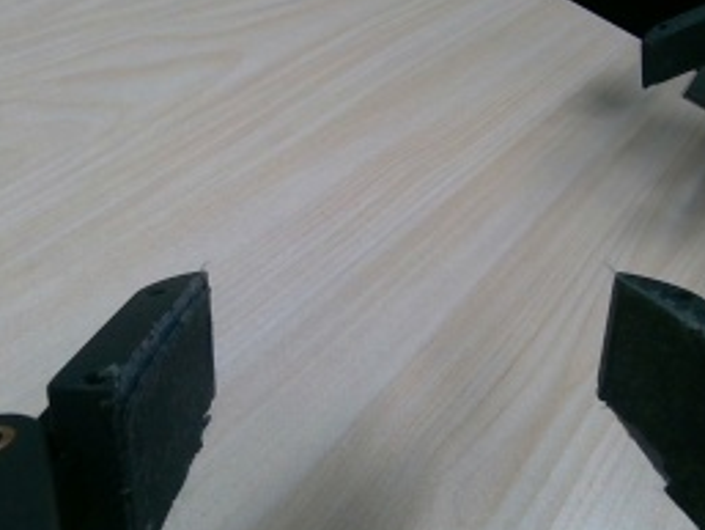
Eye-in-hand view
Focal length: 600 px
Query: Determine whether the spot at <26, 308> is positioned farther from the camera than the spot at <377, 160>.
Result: nope
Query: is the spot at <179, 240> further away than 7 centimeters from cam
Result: yep
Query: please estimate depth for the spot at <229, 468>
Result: 13.4 centimeters
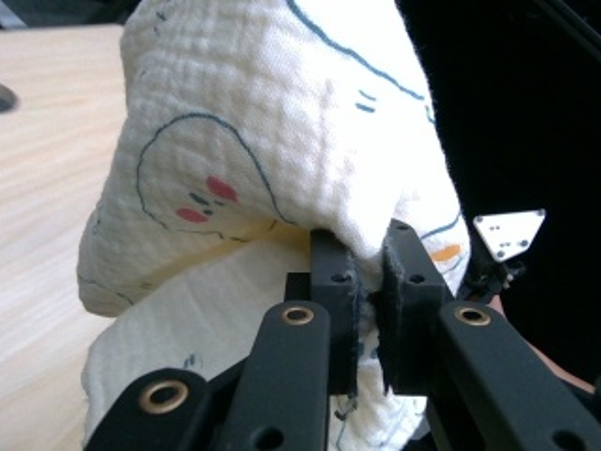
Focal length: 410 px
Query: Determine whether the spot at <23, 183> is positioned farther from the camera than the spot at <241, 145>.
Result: yep
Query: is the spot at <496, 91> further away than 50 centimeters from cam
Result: yep
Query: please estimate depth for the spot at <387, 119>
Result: 11.2 centimeters
